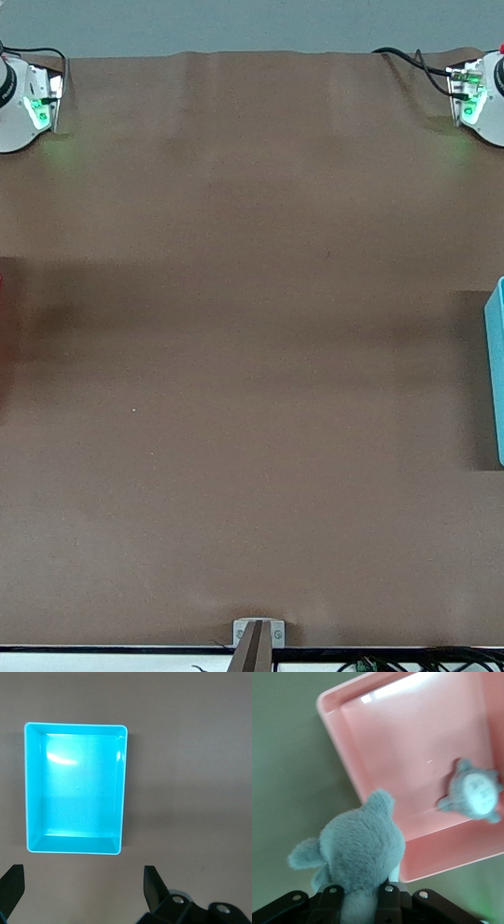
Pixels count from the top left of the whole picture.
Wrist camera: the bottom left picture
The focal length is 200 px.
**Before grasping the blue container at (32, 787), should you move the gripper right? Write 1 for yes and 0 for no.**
0

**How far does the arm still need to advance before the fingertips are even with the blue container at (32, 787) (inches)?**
Approximately 14.7 in.

